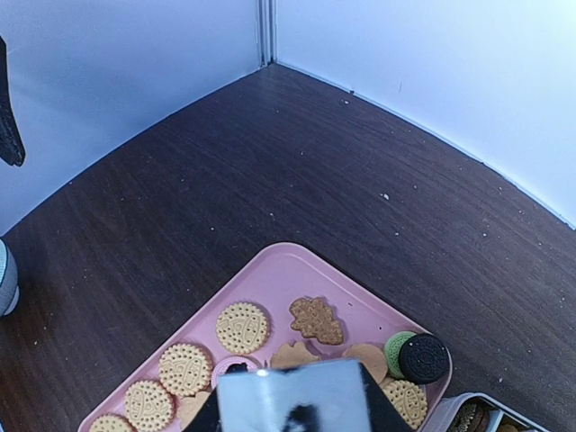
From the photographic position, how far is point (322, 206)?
355mm

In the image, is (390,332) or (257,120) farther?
(257,120)

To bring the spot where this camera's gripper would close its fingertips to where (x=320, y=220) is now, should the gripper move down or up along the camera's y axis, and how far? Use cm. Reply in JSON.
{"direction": "up", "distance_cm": 4.7}

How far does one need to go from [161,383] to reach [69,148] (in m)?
0.382

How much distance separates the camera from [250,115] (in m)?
0.467

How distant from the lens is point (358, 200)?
362mm

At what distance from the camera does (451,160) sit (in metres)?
0.414

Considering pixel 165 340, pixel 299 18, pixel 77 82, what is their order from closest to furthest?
1. pixel 165 340
2. pixel 77 82
3. pixel 299 18

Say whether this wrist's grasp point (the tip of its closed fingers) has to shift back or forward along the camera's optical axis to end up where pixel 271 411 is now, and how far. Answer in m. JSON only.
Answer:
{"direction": "back", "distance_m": 0.033}

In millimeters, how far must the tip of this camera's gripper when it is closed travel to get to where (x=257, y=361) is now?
171

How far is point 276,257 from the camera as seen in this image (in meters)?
0.308

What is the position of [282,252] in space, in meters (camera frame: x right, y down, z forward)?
(-0.011, 0.039, 0.311)

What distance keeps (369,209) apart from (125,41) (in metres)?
0.440

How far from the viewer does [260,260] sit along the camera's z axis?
0.302m

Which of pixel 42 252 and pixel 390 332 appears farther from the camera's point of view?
pixel 42 252

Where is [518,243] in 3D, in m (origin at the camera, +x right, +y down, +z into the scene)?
(0.296, 0.039, 0.323)

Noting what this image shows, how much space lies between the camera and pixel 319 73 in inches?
22.68

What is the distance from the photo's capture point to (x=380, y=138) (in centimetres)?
43.9

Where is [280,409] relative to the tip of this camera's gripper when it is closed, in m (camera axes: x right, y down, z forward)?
(-0.004, -0.010, -0.033)

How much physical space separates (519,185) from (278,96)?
0.440 metres

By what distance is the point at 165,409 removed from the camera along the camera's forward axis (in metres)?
0.204

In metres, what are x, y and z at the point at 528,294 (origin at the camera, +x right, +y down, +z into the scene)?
(0.280, 0.096, 0.278)

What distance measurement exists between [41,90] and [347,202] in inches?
17.89

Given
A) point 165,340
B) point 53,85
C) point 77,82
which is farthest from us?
point 77,82

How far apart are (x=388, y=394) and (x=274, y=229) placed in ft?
0.672

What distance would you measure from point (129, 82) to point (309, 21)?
0.348 meters

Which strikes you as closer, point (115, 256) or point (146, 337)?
point (146, 337)
